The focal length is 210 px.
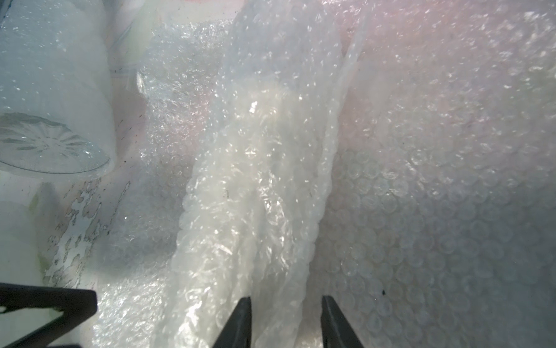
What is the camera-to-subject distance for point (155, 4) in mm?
289

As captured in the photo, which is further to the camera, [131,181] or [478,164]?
[131,181]

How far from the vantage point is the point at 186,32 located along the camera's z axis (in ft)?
0.830

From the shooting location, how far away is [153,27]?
0.277 meters

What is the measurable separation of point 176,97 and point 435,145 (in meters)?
0.238

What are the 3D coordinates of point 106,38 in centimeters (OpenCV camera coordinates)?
(-24.1, -17.6, 30.9)

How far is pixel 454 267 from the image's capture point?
0.380 ft

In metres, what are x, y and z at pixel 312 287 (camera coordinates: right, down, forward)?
(0.023, 0.071, 0.136)

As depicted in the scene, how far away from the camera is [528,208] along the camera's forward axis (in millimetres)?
113

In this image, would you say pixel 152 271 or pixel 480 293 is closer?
pixel 480 293

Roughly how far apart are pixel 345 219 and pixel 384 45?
12.9 centimetres

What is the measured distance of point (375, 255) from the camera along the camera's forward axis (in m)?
0.130

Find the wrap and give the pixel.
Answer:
(265,186)

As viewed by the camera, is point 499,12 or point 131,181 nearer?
point 499,12

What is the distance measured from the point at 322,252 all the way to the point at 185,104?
19.0 cm

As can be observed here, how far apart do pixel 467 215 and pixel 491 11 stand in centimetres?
13.5

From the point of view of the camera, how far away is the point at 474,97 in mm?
136

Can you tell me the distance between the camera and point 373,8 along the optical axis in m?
0.178
